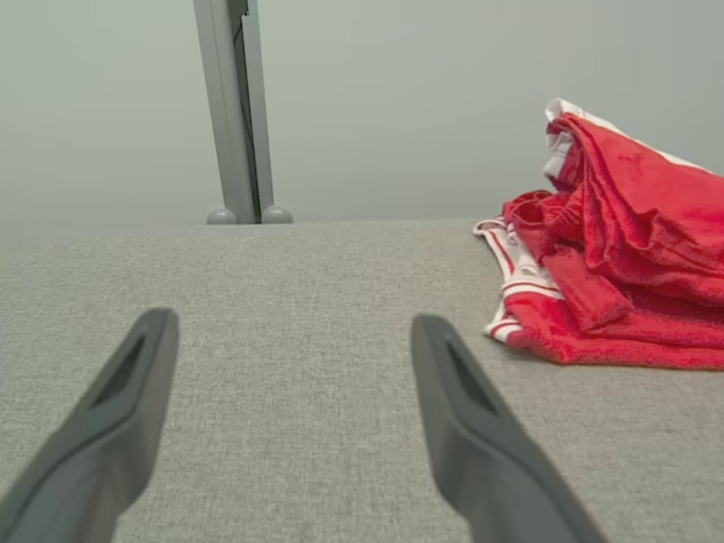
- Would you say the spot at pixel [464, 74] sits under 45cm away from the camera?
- No.
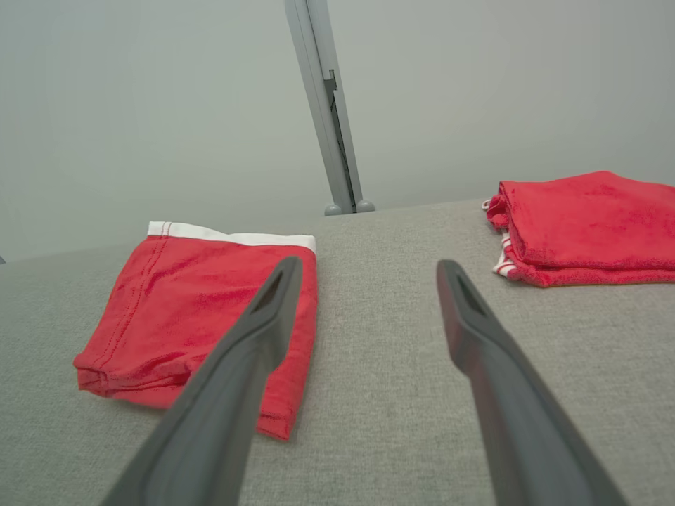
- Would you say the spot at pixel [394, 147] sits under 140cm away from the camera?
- Yes.
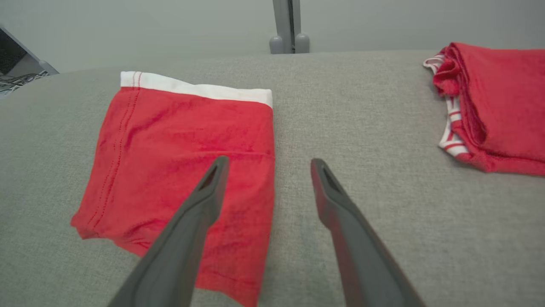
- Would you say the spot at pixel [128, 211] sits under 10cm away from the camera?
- No.
